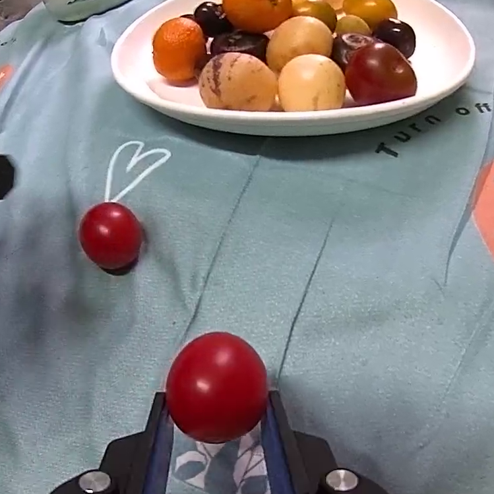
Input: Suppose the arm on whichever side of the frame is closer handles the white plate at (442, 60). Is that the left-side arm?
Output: No
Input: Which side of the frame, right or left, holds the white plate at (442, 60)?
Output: Right
